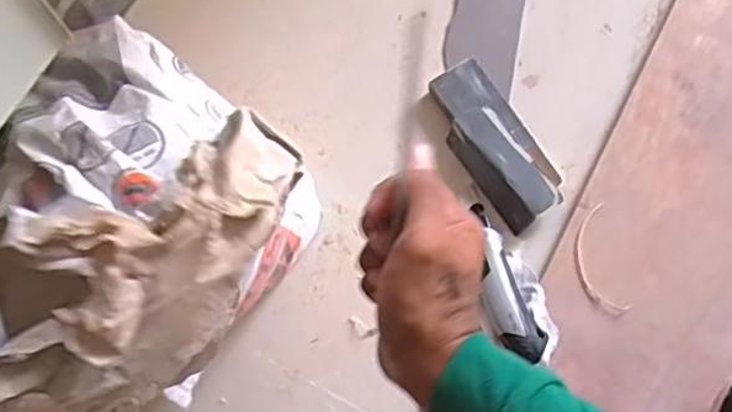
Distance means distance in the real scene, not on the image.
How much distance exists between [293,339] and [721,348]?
377 millimetres

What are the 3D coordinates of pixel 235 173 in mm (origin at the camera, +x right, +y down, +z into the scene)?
(-68, -17, 406)

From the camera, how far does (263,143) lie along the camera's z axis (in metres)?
0.436

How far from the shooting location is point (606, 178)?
66.1 cm

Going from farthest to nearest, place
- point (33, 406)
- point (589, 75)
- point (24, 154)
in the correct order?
point (589, 75), point (24, 154), point (33, 406)

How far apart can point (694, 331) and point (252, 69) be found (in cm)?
48.7

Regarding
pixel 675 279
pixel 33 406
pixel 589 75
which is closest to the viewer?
pixel 33 406

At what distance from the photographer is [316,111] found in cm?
72.1

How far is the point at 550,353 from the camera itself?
60.2 cm

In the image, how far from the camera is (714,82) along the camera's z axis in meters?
0.680

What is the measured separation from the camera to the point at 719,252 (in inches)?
24.68

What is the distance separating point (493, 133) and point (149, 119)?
1.049 feet

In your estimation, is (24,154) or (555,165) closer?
(24,154)

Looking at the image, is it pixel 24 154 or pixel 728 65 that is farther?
pixel 728 65

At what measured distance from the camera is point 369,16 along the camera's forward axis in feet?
2.484

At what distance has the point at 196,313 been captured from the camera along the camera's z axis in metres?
0.382

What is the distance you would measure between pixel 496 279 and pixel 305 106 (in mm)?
254

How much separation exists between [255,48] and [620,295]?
16.83 inches

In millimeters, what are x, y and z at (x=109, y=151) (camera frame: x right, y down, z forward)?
(-144, -30, 438)

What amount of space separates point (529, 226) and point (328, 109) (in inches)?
8.86

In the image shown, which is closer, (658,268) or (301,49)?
(658,268)

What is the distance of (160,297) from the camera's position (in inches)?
14.85

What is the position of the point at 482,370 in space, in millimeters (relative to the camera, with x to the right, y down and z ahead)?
(63, 89, 381)
